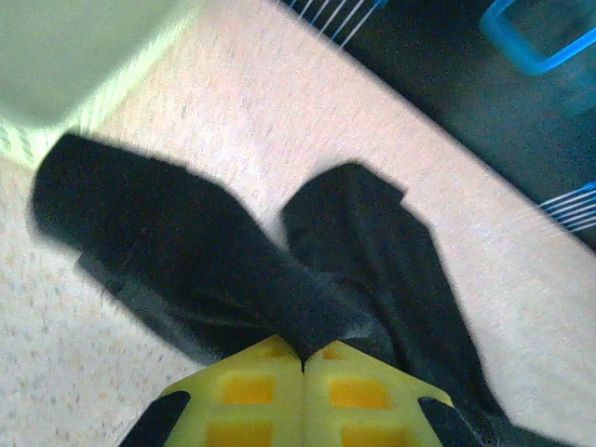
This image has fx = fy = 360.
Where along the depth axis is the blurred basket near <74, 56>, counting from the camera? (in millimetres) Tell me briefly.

In camera coordinates, the blurred basket near <74, 56> has a depth of 311 mm.

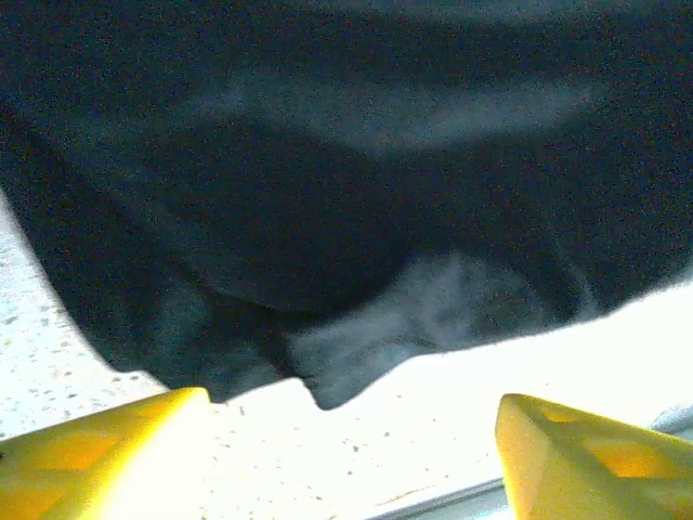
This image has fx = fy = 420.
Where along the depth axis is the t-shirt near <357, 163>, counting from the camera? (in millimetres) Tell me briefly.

In camera coordinates, the t-shirt near <357, 163> has a depth of 175 mm.

